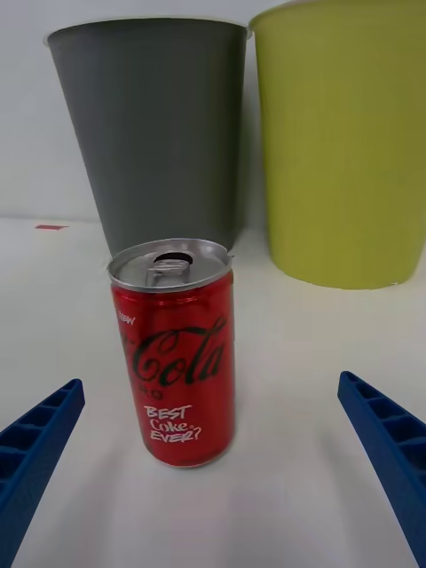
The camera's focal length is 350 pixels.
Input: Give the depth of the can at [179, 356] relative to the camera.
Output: 5.3 in
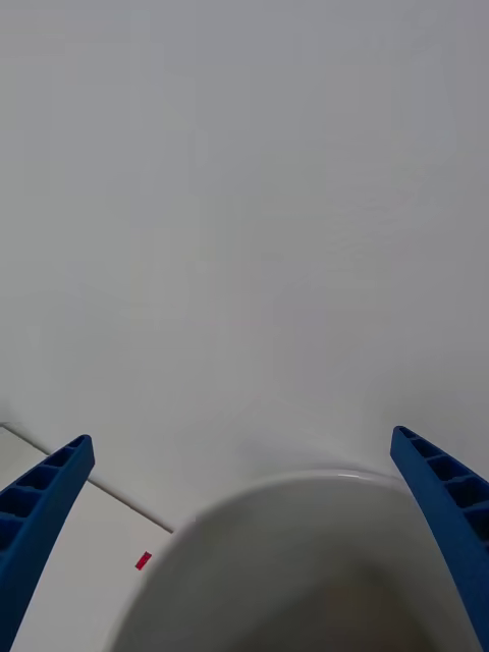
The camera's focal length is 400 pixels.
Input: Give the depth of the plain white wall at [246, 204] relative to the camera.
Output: 8.0 in
